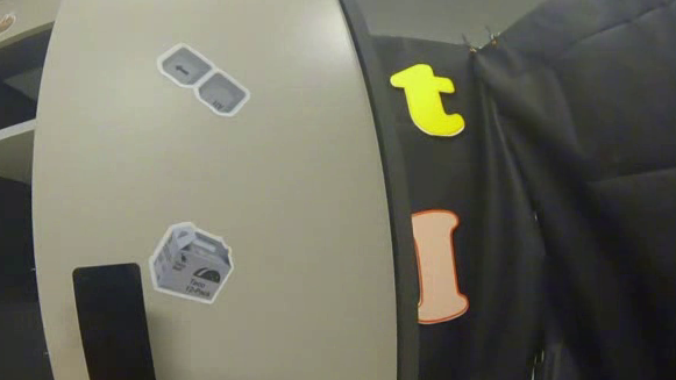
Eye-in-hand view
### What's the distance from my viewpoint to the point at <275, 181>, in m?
0.256

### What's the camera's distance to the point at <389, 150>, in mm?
291

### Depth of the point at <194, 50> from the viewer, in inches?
10.5

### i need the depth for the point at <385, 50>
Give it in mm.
1109

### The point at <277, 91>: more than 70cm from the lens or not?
no

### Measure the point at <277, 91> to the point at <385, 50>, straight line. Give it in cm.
95.8

